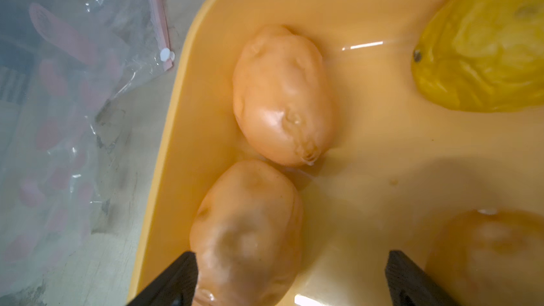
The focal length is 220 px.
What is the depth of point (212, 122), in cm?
15.6
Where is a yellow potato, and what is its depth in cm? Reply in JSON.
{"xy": [522, 271], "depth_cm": 6.9}
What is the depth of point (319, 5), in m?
0.152
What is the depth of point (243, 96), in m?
0.138
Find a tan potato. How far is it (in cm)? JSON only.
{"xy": [246, 226], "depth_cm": 11.7}
